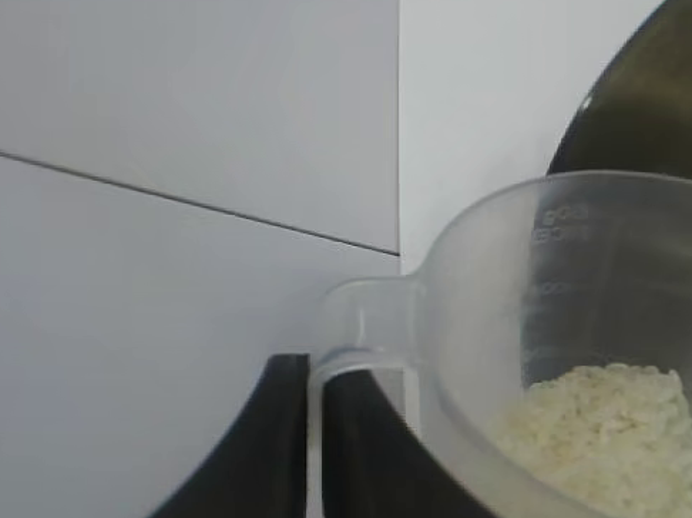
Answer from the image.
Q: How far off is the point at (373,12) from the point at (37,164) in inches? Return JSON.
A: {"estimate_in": 13.3}
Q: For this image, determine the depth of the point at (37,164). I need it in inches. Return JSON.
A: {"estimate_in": 15.0}
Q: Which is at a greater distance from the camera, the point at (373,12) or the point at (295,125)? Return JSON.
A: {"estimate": "point at (373,12)"}
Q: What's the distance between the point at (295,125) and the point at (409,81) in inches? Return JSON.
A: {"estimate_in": 4.4}
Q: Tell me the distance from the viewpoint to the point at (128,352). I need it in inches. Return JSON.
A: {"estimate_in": 15.8}
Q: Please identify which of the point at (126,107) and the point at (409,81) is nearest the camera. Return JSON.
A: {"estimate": "point at (126,107)"}
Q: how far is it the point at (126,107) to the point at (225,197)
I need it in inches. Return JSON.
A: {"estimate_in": 3.2}
